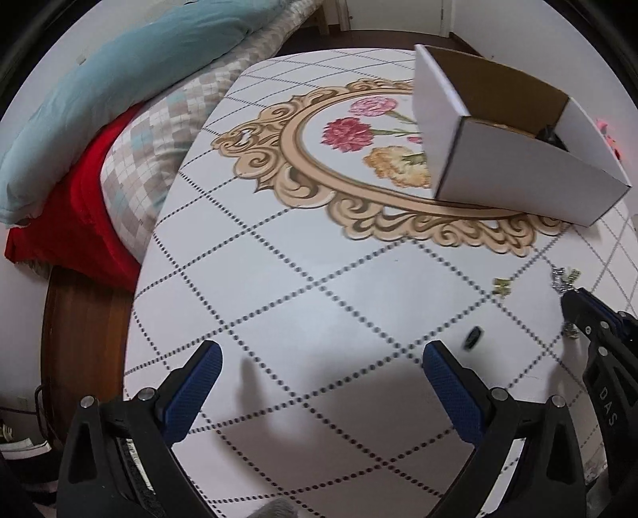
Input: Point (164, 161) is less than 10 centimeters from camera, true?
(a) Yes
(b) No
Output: (b)
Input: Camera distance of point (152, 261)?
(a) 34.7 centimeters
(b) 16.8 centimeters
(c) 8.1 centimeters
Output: (b)
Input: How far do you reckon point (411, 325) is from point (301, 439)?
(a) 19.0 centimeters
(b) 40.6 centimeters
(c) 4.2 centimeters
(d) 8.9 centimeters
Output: (d)
